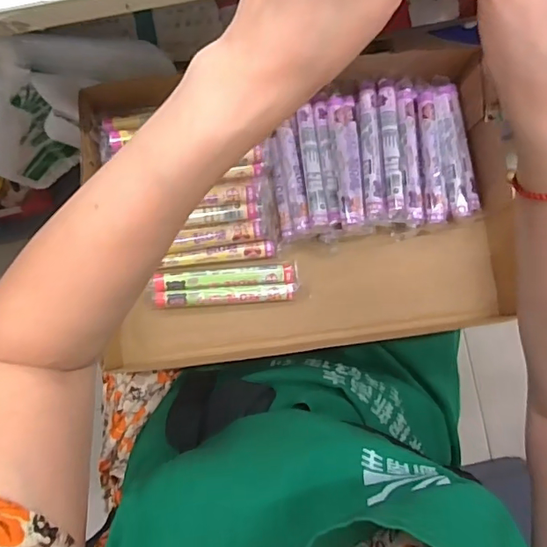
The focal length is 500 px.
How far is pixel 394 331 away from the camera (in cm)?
53.8

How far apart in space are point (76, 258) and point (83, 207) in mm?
25

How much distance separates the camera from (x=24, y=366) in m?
0.253

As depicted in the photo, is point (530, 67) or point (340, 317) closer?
point (530, 67)

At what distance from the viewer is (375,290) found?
0.540 metres

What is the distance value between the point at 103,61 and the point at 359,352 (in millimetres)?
418

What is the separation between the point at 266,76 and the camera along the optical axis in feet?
0.706

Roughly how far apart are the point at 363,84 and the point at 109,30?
0.334 metres

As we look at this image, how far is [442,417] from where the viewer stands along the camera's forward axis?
0.540m

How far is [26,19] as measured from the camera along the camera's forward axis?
12.31 inches

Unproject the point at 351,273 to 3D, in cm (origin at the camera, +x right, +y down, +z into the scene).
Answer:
(8.4, 0.0, 53.7)

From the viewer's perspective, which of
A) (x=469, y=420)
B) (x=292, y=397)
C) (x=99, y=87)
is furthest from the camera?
(x=469, y=420)

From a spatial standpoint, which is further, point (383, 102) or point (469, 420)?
point (469, 420)

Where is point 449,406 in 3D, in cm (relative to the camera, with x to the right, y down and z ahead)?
(19.5, 14.7, 55.1)

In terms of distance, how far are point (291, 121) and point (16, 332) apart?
14.50 inches

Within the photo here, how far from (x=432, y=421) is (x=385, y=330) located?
0.345 ft

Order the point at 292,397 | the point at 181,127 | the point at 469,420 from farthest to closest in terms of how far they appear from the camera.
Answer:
1. the point at 469,420
2. the point at 292,397
3. the point at 181,127

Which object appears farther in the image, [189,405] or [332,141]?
[332,141]

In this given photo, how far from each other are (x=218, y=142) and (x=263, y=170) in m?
0.289

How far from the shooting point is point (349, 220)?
1.631 feet

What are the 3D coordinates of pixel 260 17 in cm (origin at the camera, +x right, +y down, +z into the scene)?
(-0.5, -10.9, 21.3)

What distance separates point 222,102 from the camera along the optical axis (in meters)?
0.220

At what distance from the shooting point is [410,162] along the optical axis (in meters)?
0.520
